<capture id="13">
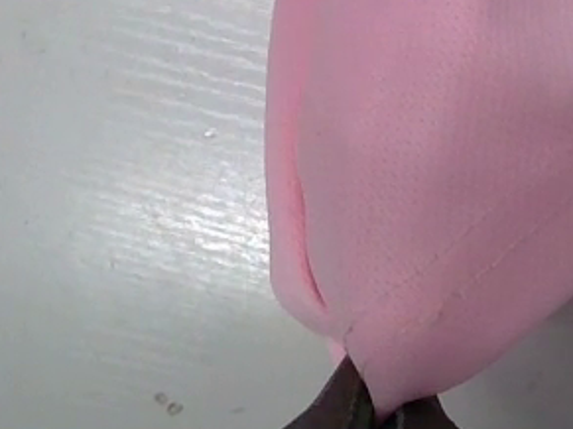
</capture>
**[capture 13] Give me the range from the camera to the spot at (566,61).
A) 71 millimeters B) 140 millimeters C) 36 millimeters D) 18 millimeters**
B

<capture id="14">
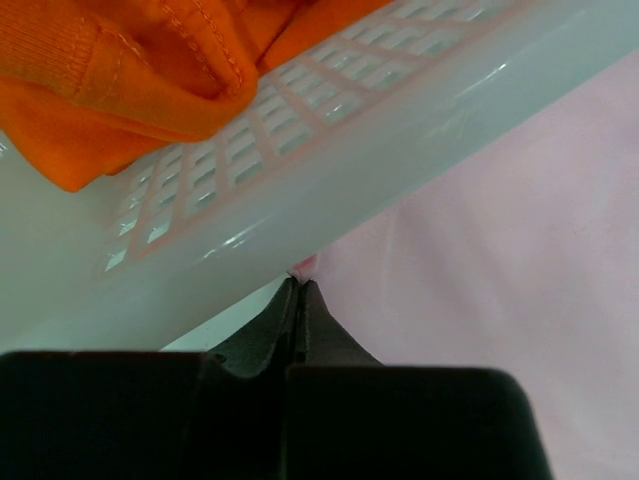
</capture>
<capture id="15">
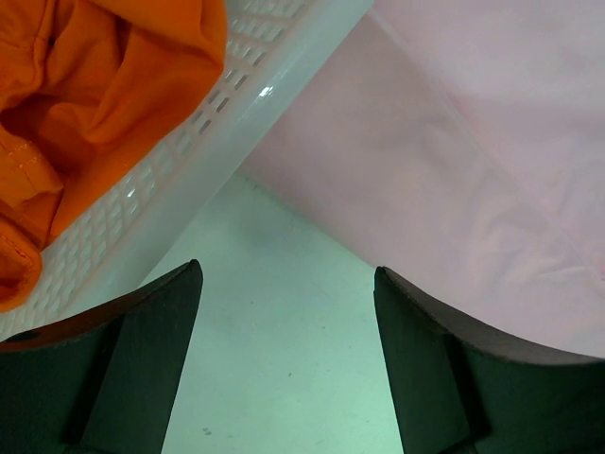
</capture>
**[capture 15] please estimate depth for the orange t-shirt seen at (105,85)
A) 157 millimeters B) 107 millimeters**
A

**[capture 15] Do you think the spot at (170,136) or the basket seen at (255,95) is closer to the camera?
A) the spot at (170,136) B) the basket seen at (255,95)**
B

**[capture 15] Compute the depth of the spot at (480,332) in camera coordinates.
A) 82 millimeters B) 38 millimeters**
A

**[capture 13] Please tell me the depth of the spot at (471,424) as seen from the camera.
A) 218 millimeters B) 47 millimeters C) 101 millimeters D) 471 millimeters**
A

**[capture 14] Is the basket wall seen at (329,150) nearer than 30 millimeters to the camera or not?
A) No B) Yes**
A

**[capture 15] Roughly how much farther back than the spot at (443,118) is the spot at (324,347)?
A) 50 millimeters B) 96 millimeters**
A

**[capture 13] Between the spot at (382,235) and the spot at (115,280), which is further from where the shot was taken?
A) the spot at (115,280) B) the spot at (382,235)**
A

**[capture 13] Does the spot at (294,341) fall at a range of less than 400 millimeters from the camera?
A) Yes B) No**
A

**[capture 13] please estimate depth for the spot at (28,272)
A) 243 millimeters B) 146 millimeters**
A

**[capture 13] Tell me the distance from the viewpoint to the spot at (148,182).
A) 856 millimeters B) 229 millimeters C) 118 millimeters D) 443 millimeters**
B

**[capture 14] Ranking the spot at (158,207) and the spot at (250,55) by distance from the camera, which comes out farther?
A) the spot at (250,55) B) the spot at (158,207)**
A

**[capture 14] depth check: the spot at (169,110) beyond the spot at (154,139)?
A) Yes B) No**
B

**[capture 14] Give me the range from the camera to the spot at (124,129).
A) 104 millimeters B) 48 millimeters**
A

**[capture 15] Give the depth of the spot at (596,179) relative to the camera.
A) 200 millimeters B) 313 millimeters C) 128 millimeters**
B

